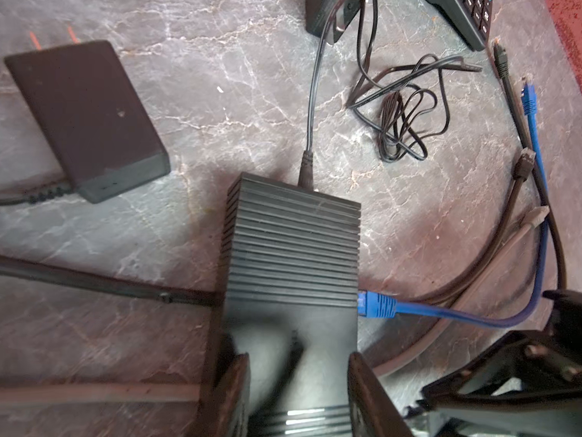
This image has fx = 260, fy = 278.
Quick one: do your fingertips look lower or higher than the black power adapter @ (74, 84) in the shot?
lower
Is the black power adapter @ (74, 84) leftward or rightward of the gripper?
left
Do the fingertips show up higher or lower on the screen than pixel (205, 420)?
higher
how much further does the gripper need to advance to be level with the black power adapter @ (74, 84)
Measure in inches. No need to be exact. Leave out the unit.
2
